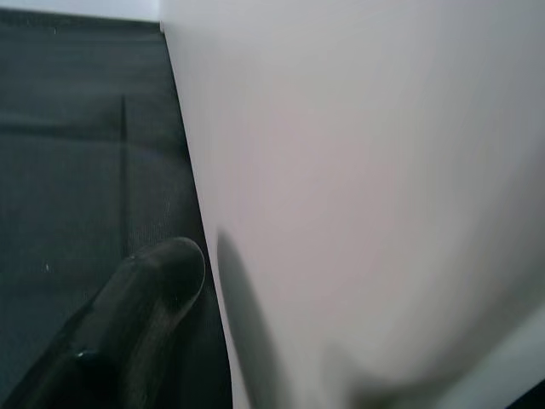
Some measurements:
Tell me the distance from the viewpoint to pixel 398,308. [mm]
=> 64 mm.
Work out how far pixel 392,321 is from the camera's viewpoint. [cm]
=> 6.6 cm.
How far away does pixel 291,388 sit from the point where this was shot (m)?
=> 0.084 m.
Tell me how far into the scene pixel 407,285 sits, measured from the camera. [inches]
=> 2.4 in.
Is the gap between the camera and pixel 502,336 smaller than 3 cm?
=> No.
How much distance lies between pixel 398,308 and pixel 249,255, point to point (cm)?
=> 4.7 cm.
